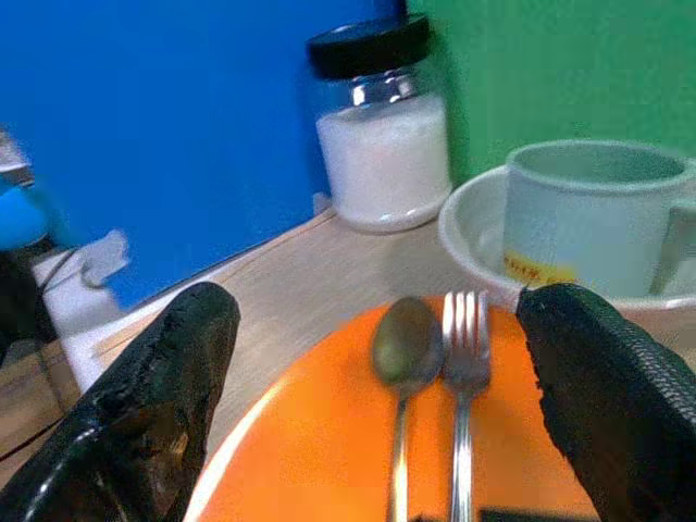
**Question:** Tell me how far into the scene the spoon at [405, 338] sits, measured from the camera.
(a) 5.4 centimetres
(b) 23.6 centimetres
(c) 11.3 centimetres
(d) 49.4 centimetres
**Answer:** b

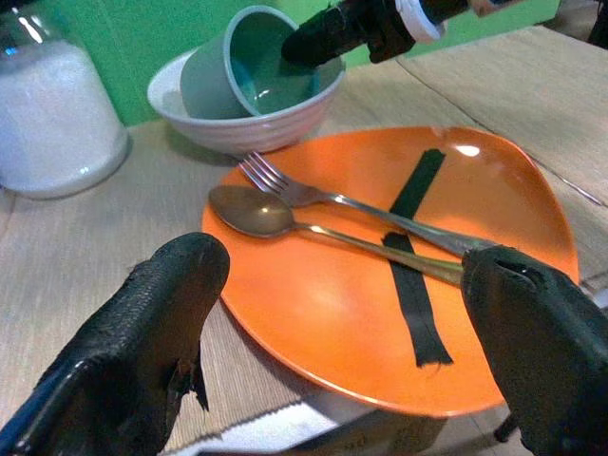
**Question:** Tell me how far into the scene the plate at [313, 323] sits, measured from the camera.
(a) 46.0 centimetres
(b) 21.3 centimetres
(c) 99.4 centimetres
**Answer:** b

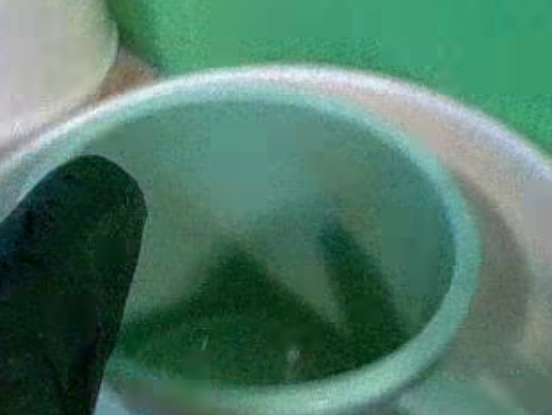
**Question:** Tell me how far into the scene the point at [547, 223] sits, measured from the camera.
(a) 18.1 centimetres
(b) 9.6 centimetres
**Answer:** a

